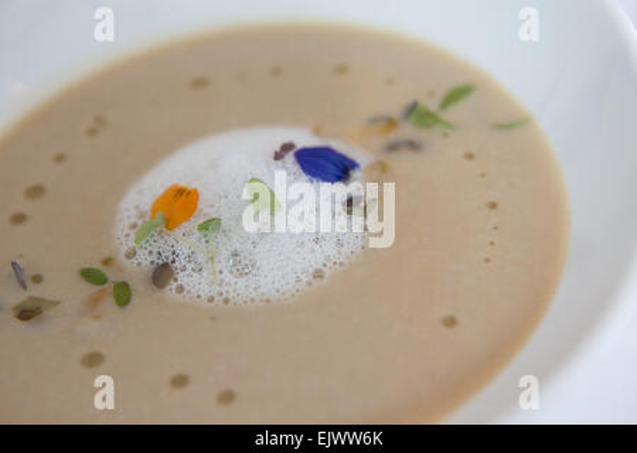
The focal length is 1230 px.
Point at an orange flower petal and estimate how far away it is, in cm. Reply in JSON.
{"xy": [176, 204], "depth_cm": 26.1}
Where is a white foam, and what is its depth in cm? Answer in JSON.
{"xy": [234, 244], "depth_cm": 25.4}
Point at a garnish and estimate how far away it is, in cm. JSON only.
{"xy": [324, 163], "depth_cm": 26.7}
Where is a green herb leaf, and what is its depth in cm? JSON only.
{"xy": [425, 118], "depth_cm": 27.7}
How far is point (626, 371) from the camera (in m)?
0.219
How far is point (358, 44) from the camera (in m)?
0.303
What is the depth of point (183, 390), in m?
0.236
